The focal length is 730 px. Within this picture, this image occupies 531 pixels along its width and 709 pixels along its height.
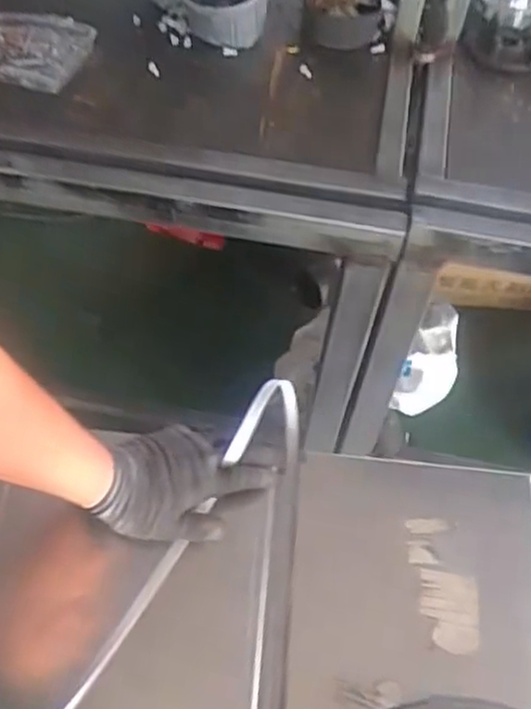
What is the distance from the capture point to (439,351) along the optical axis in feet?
4.458

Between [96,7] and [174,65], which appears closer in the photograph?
[174,65]

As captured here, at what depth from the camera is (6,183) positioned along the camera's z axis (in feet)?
3.132

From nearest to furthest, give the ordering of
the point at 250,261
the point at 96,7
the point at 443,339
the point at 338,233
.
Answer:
1. the point at 338,233
2. the point at 96,7
3. the point at 443,339
4. the point at 250,261

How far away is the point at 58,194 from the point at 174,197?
159mm

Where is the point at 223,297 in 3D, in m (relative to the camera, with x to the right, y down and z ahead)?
(-0.107, -0.146, 1.858)

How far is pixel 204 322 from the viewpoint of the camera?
5.965 ft

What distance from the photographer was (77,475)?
2.028 feet

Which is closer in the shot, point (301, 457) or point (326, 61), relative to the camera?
point (301, 457)

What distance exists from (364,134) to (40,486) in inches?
26.46

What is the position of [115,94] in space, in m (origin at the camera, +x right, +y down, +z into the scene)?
(-0.215, -0.372, 1.051)

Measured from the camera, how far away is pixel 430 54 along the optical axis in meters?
1.104

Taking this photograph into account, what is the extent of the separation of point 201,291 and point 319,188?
94.9 centimetres

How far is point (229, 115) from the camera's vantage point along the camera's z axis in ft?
3.359

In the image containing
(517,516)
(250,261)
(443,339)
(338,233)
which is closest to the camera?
(517,516)

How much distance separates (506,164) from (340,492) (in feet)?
1.736

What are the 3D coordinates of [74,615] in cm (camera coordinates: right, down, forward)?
(-17.0, 23.3, 63.8)

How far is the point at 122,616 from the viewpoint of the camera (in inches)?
24.99

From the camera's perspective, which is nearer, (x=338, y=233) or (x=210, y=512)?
(x=210, y=512)

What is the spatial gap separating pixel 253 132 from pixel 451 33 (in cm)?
36.6

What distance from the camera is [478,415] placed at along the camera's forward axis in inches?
60.85

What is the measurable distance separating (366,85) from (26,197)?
54.0cm

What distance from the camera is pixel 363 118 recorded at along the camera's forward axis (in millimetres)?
1058
